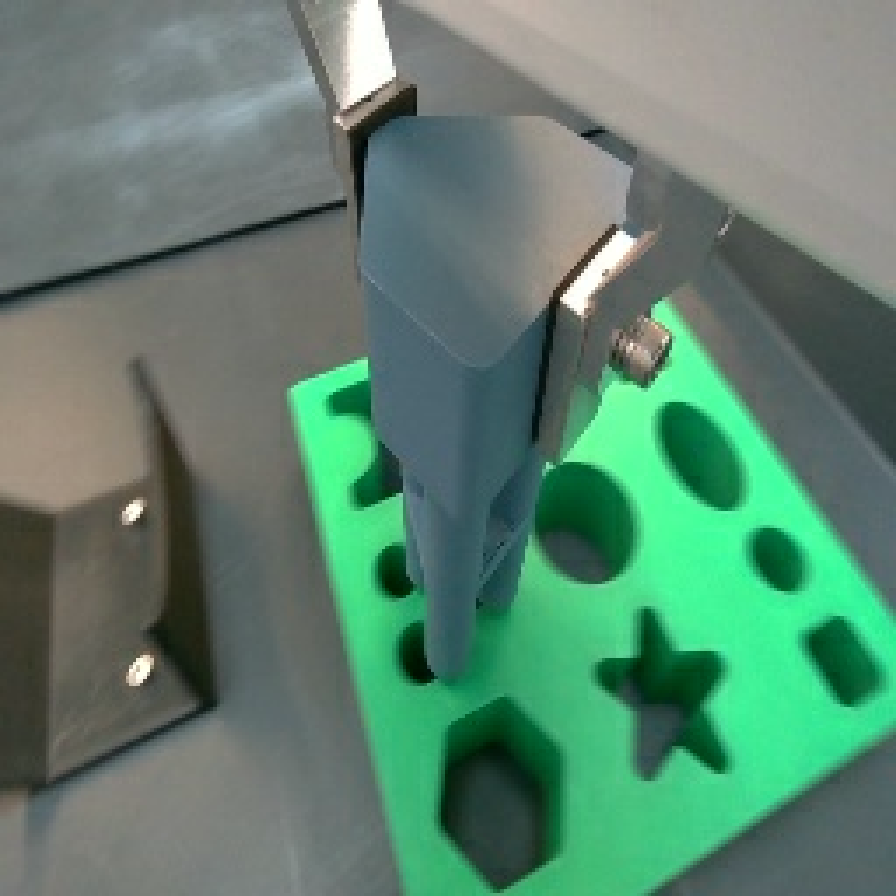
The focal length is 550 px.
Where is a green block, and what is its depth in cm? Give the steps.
Position in the image: (719, 596)
Opposite edges: (352, 661), (844, 549)
Apparent size = √((844 − 352)² + (661 − 549)²) = 505 px
Physical size ≈ 23.5 cm
Depth = focal length × physical size ÷ apparent size = 550 × 23.5 ÷ 505 = 25.6 cm
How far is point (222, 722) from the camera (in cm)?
27.2
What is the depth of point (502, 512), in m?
0.186
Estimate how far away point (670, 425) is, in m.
0.315
